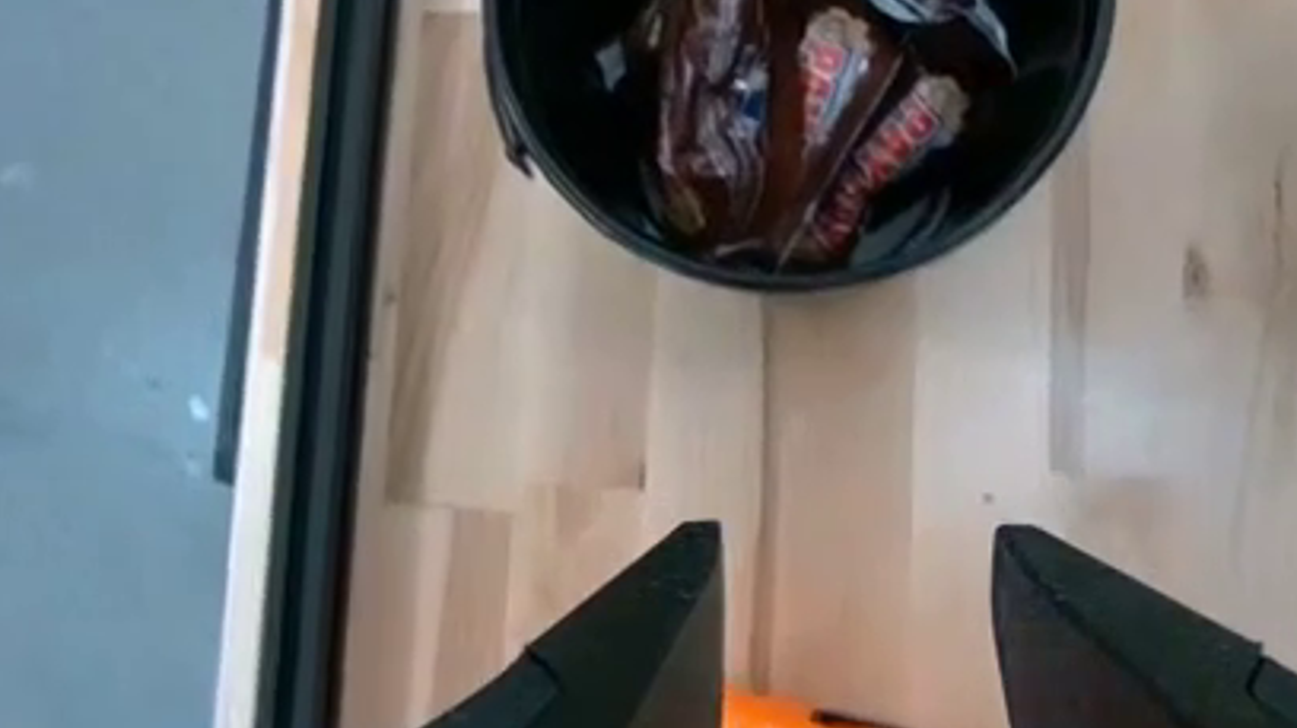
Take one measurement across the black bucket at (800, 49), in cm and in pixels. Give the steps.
Actual span ≈ 14.0 cm
Edge pixels: (487, 49), (1104, 49)
Span in the image = 1104 - 487 = 617 px
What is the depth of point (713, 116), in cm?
28.5
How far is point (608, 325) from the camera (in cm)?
34.5
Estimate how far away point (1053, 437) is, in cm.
33.7
